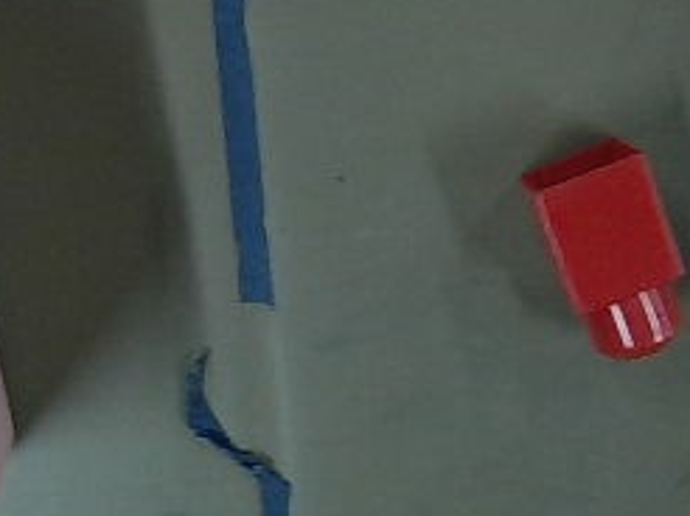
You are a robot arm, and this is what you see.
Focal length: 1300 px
(1) Which way should someone move the red block at pixel (621, 265) so it appears centred left-to-right in the photo, with the camera unchanged?
a: right b: left
Solution: b
(2) Is the red block at pixel (621, 265) too wide for gripper fingers that max out at 2 cm?
a: Yes b: No
Solution: a
